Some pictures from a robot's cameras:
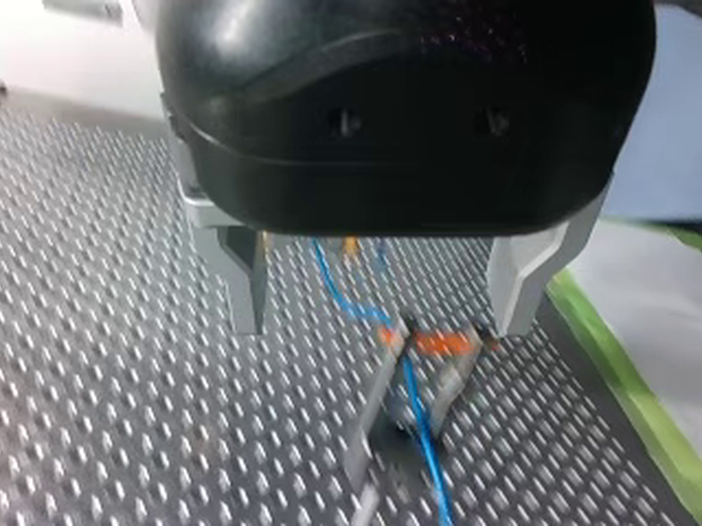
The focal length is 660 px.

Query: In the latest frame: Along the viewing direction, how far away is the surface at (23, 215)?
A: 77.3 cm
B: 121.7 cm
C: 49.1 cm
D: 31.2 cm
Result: C
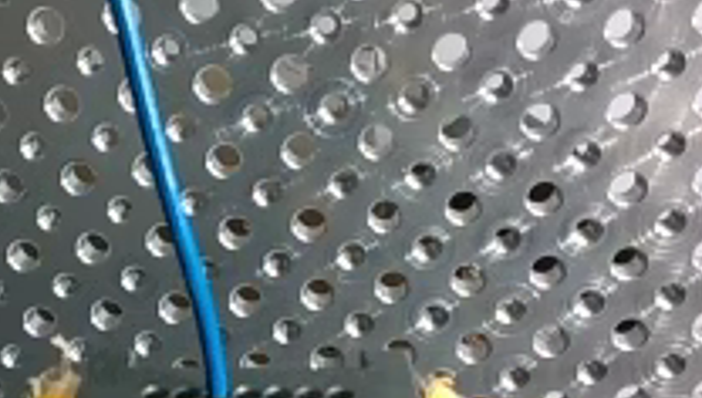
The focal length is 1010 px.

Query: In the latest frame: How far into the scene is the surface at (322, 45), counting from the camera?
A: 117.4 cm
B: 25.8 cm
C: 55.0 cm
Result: B
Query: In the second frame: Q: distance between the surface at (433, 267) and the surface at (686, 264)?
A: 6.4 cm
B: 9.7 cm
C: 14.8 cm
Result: A
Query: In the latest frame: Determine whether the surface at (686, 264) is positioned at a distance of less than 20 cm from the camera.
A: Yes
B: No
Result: B
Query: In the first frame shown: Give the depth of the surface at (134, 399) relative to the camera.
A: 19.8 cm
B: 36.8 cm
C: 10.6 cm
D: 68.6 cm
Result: B
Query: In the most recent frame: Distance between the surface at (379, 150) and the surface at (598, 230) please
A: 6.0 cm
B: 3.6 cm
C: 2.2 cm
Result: A
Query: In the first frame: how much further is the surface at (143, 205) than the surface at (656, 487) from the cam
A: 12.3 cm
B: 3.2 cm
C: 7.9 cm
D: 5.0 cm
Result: A
